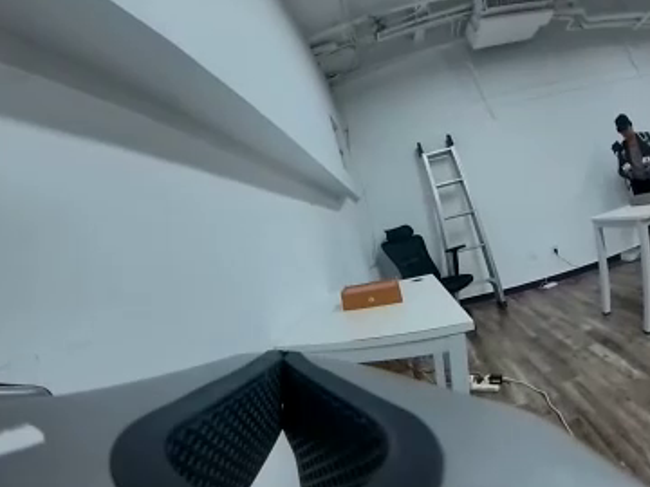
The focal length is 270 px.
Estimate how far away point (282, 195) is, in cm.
128.5
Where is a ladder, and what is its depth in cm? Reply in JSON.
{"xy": [434, 161], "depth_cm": 303.3}
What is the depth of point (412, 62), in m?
3.15
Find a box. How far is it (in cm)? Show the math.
Position in the image: (378, 293)
Edges: (342, 299), (399, 290)
Apparent span = √((399 − 342)² + (299 − 290)²) = 58 px
Actual span ≈ 24.1 cm
Depth = focal length × actual span ÷ apparent span = 270 × 24.1 ÷ 58 = 112.2 cm
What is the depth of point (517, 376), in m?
1.30
